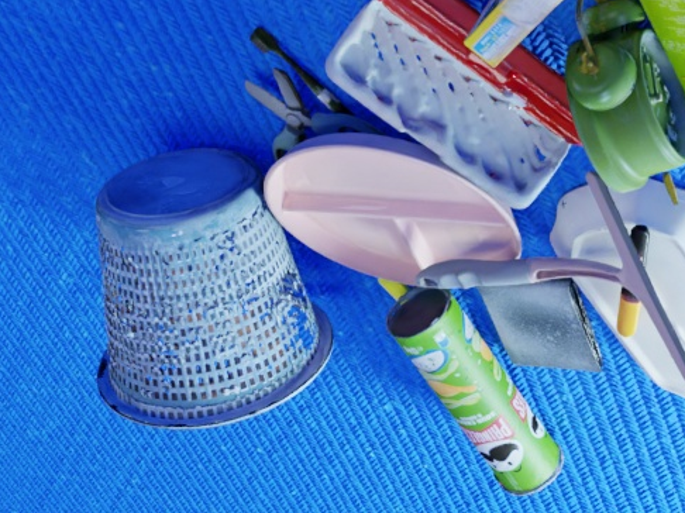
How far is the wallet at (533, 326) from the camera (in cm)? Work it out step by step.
Edges: (479, 288), (601, 369)
Actual span across the view ≈ 13.6 cm
Span in pixels = √((601 − 479)² + (369 − 288)²) = 146 px
Focal length ≈ 1290 px
Distance = focal length × actual span ÷ span in pixels = 1290 × 13.6 ÷ 146 = 120.2 cm
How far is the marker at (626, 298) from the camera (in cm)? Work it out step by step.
Edges: (640, 225), (625, 337)
Actual span across the view ≈ 9.3 cm
Span in pixels = √((640 − 625)² + (337 − 225)²) = 113 px
Distance = focal length × actual span ÷ span in pixels = 1290 × 9.3 ÷ 113 = 106.2 cm
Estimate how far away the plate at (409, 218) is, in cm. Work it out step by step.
Edges: (268, 169), (521, 254)
Actual span across the view ≈ 23.2 cm
Span in pixels = √((521 − 268)² + (254 − 169)²) = 267 px
Distance = focal length × actual span ÷ span in pixels = 1290 × 23.2 ÷ 267 = 112.1 cm
